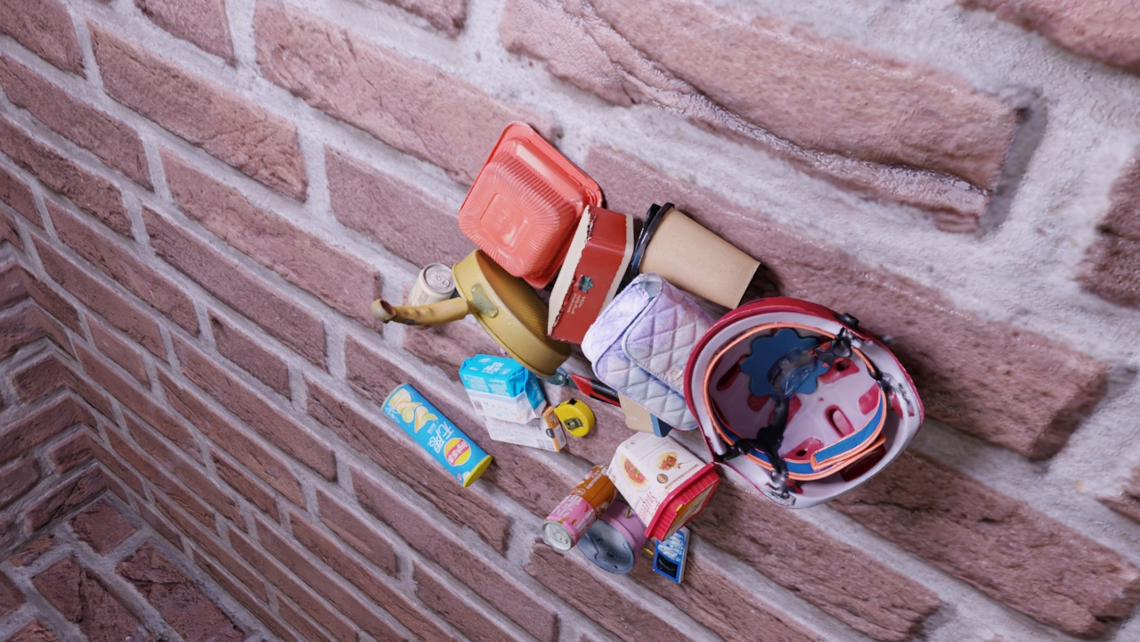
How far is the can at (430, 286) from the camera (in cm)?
128.2
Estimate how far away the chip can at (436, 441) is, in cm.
146.1
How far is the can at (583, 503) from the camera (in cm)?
123.4
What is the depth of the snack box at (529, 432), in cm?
133.1
